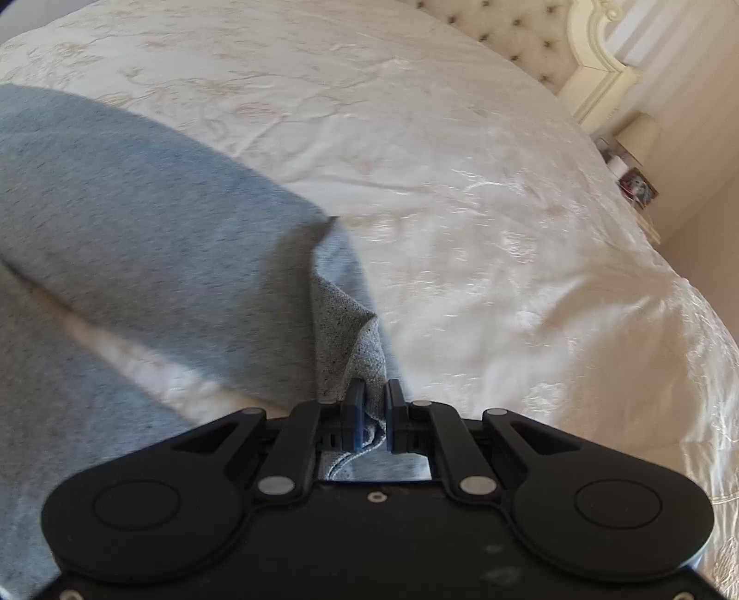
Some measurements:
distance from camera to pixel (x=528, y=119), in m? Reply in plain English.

The depth of pixel (x=528, y=119) is 0.778 metres.

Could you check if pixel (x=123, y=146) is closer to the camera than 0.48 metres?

Yep.

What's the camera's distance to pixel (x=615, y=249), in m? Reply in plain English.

Pixel (x=615, y=249) sits 0.462 metres from the camera.

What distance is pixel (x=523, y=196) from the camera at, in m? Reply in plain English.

The estimated depth of pixel (x=523, y=196) from the camera is 0.456 metres.

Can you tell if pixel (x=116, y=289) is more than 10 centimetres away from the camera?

Yep.

